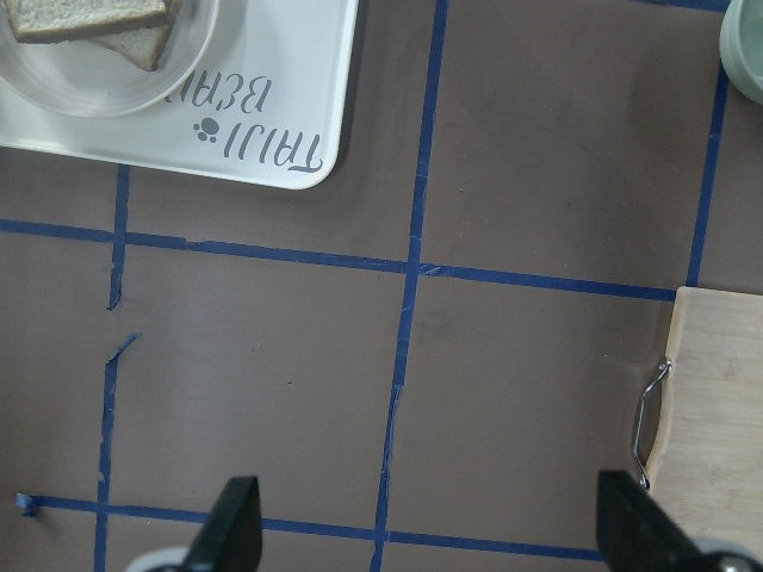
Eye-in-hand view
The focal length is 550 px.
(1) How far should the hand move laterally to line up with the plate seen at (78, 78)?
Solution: Left: 26.0 centimeters.
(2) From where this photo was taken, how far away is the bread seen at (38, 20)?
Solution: ~38.8 centimeters.
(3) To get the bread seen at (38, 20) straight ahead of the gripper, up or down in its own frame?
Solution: Up.
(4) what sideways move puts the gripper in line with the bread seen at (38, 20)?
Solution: Left: 25.6 centimeters.
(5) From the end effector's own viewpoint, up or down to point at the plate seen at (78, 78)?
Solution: Up.
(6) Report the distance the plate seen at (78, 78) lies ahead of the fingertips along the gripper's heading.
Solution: ~30.7 centimeters.
